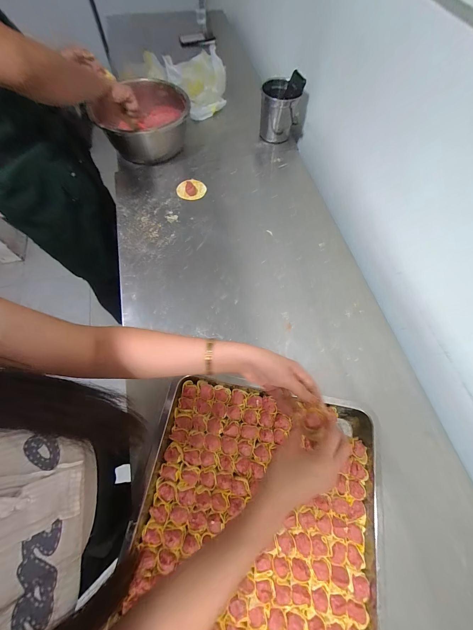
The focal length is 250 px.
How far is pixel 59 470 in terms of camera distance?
20.9cm

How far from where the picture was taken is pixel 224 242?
69.4cm

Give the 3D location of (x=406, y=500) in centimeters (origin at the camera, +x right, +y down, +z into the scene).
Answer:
(30.8, 33.7, 46.1)

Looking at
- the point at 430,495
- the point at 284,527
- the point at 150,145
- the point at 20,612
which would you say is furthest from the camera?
the point at 150,145

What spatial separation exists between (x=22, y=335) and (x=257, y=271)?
49.7cm

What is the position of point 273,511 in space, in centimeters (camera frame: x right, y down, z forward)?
(4.1, 21.7, 28.1)

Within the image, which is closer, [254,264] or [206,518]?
[206,518]

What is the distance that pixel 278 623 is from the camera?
1.189 feet

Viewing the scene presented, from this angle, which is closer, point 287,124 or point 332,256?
point 332,256

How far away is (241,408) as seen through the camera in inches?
19.06

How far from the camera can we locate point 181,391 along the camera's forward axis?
1.610ft

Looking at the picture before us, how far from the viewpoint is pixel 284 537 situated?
403 millimetres

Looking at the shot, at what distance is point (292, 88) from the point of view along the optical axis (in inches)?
30.92

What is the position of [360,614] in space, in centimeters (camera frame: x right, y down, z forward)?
(17.9, 43.2, 36.6)

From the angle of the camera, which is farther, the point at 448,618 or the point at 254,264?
the point at 254,264

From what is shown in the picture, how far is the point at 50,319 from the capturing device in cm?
29.4

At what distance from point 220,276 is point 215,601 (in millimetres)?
541

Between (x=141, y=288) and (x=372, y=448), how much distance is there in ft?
1.926

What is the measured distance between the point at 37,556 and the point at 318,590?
1.330 feet

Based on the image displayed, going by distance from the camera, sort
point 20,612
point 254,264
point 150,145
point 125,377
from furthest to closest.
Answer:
point 150,145 → point 254,264 → point 125,377 → point 20,612

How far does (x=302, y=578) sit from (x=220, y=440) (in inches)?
8.92

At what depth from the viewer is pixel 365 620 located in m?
0.364

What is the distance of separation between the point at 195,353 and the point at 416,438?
0.468 meters
